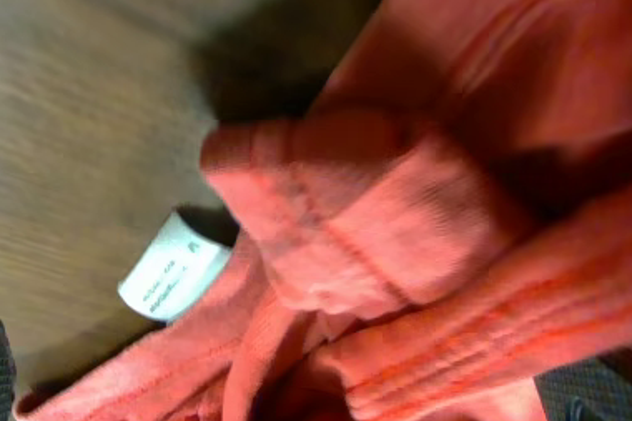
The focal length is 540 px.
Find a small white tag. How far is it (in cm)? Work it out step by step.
Location: (178, 268)
Endpoints: (145, 252), (201, 294)
Apparent span = √((201 - 145)² + (294 - 252)²) = 70 px
Actual span ≈ 1.6 cm
Distance = focal length × actual span / apparent span = 540 × 1.6 / 70 = 12.3 cm
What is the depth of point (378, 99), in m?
0.08
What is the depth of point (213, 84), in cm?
8.7
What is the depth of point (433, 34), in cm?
7.4
